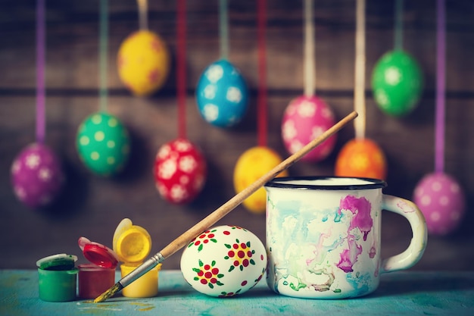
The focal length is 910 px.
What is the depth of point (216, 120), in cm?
76.5
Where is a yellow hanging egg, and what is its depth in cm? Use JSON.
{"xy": [253, 173], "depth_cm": 75.8}
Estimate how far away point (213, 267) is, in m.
0.596
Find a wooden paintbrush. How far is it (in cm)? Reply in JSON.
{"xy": [219, 211], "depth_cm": 61.2}
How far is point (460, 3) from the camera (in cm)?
79.8
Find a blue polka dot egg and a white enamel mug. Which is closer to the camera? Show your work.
Blue polka dot egg: at (222, 95), depth ≈ 75.5 cm
White enamel mug: at (333, 236), depth ≈ 59.7 cm
Compare the depths: 59.7 < 75.5
Closer: white enamel mug
